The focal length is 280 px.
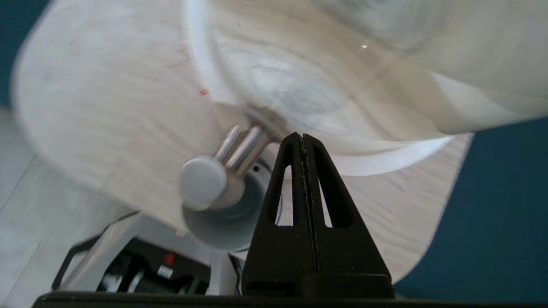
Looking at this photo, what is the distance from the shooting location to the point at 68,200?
3.733 ft

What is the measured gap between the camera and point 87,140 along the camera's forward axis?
377 mm

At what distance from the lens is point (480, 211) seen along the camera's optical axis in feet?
2.415

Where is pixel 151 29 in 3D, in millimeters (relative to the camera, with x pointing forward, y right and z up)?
(399, -176, 180)

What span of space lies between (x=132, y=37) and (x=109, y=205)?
0.972 m

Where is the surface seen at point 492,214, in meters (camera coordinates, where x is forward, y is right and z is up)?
(0.738, 0.600, -0.167)

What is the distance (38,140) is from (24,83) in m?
0.082

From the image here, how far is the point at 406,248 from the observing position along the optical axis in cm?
40.5

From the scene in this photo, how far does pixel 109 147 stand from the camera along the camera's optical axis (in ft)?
1.242

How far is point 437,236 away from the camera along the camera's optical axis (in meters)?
0.724

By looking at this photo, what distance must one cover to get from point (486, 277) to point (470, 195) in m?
0.223

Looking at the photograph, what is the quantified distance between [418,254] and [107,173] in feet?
1.519

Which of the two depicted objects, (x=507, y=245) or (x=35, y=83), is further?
(x=507, y=245)

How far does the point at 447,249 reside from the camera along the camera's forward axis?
2.373 ft

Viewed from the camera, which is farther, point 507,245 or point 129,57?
point 507,245

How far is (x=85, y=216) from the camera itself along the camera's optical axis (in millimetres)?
1134

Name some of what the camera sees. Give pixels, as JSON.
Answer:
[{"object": "cup", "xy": [226, 222]}, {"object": "tap", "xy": [223, 171]}]
